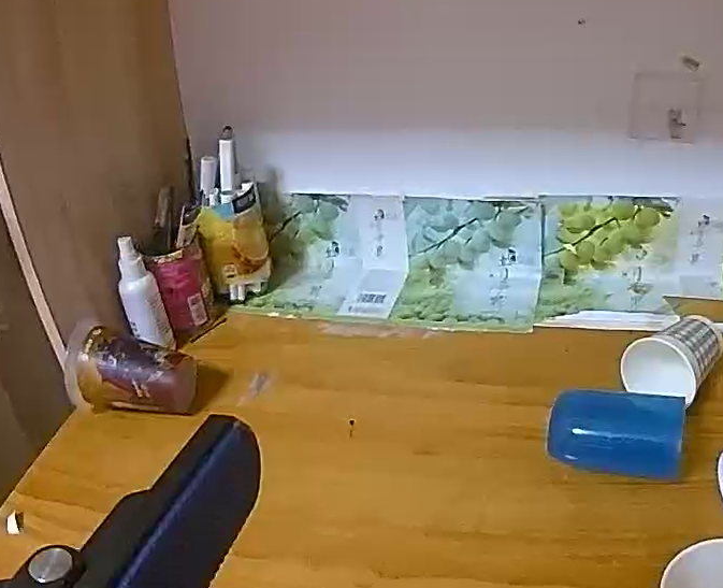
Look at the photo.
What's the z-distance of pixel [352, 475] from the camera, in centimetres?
51.6 centimetres
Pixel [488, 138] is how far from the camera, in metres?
0.661 metres
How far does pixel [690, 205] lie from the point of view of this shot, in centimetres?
62.7 centimetres
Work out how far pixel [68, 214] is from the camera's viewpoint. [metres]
0.584 metres
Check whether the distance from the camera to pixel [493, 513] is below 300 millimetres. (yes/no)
no
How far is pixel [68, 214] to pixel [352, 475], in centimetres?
35.2 centimetres
